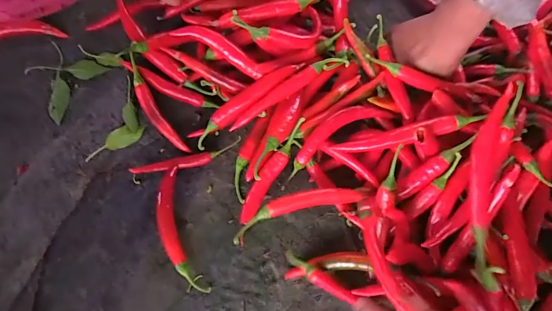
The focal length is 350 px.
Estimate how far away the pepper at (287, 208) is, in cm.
40.9
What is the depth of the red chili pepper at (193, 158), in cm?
43.2
